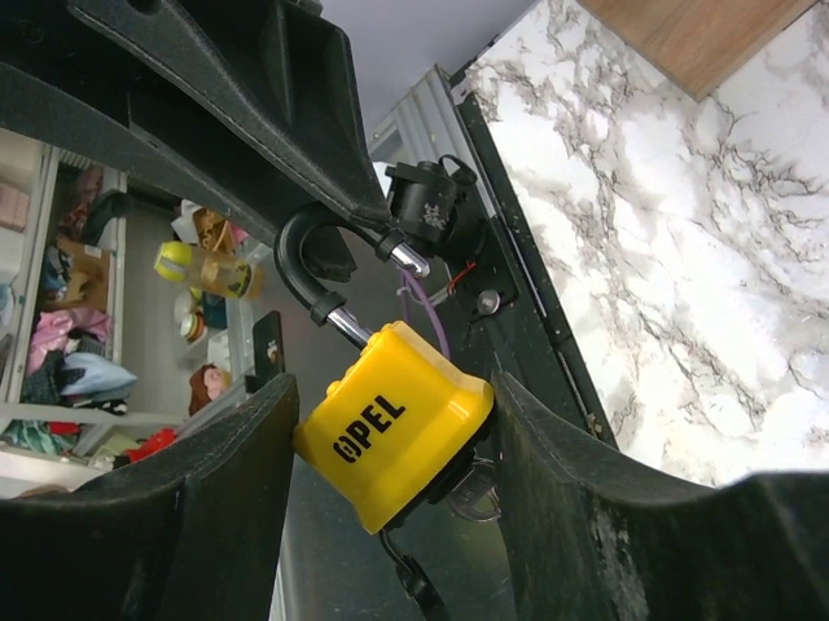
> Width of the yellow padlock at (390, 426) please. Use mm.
That'd be about 43 mm.
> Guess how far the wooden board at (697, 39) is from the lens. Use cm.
Maybe 47.0 cm.
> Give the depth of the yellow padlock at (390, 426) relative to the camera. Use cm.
Depth: 12.5 cm.
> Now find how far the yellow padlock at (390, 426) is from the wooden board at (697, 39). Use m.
Somewhere around 0.521 m.
